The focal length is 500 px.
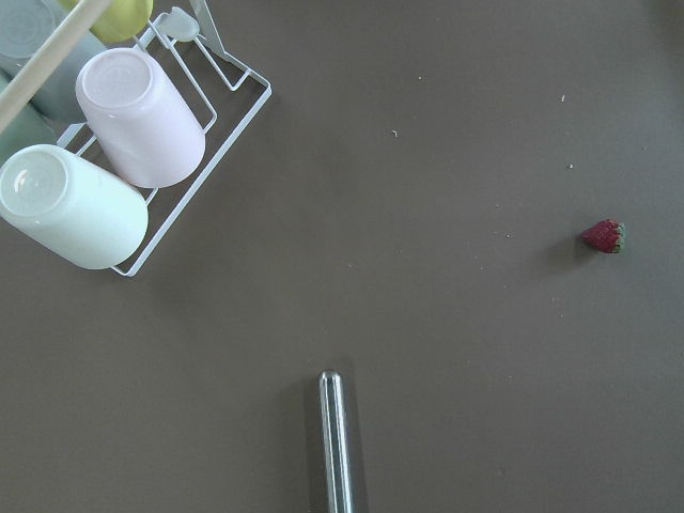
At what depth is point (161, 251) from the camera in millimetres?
467

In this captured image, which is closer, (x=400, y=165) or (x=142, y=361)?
(x=142, y=361)

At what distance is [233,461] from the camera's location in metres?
0.446

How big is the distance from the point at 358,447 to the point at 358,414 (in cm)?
2.9

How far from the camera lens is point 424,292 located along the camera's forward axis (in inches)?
18.61

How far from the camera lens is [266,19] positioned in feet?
1.640

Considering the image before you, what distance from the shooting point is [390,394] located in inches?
18.10

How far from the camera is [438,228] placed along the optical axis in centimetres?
48.1

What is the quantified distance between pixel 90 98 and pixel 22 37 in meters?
0.061

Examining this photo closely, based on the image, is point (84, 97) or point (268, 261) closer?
point (84, 97)

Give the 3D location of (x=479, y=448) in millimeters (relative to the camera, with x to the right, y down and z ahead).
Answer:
(126, 174, 457)

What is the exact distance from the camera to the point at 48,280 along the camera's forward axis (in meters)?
0.459

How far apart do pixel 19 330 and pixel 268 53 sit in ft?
1.154

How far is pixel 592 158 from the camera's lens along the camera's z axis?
496mm

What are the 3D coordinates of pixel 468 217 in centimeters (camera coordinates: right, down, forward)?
(12.3, -4.1, 48.3)

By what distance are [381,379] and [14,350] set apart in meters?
0.335

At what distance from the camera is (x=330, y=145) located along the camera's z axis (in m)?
0.487

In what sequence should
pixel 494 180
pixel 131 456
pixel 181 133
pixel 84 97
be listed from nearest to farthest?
1. pixel 84 97
2. pixel 181 133
3. pixel 131 456
4. pixel 494 180

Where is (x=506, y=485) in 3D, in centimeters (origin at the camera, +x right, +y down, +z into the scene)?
(14.9, 20.7, 45.3)

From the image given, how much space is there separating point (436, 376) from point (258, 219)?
22.4 cm

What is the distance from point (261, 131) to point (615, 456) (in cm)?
45.4

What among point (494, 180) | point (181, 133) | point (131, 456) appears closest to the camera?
point (181, 133)

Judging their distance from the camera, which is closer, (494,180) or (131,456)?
(131,456)
